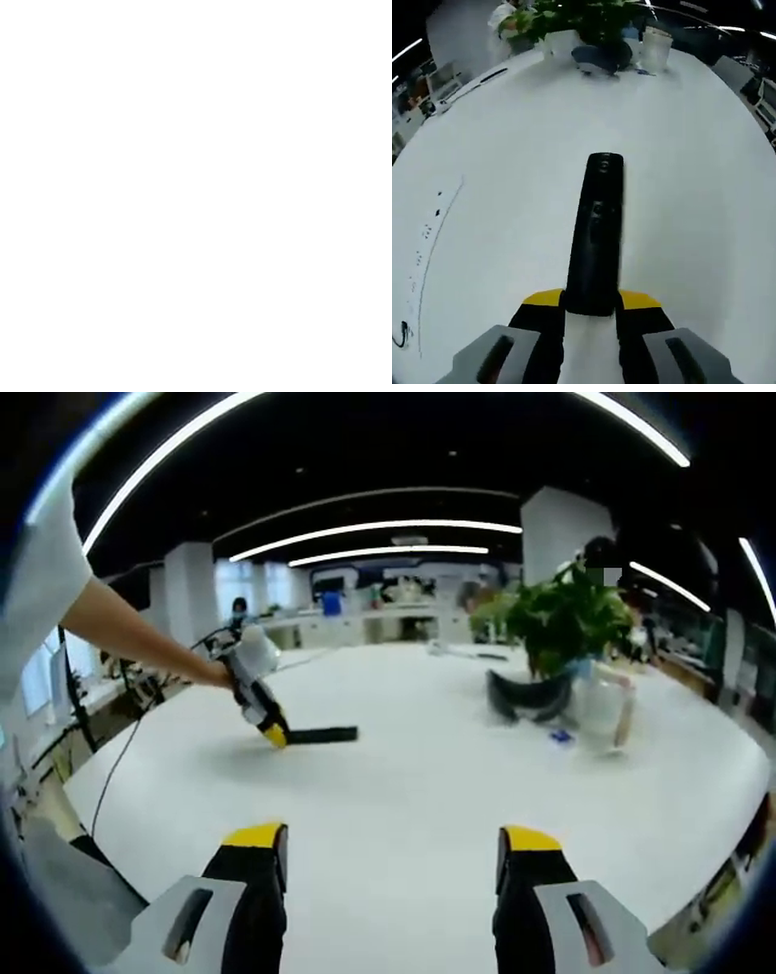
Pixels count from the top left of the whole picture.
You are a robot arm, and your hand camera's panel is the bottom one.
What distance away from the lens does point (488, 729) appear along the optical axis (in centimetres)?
44.1

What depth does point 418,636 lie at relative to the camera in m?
3.035

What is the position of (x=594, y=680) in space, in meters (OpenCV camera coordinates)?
(0.340, -0.040, 0.328)

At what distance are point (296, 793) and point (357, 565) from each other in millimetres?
4461

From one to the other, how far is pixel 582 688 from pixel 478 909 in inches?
15.68

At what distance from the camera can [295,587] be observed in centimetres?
410.4

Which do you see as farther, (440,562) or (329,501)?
(440,562)

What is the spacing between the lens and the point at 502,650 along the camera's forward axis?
38.58 inches

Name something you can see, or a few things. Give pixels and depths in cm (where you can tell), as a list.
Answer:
- clear container [603,707]
- desk [413,792]: 31.5 cm
- remote [320,736]: 43.5 cm

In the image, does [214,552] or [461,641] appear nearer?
[461,641]

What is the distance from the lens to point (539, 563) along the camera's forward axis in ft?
7.244

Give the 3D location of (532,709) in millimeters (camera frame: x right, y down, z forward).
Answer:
(277, 13, 447)

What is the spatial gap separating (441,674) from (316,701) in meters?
0.362

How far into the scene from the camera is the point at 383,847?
0.241 metres

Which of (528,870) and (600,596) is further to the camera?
(600,596)

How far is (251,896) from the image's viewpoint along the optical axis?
0.053 metres

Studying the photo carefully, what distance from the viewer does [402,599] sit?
352.2cm

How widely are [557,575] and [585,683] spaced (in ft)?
0.839
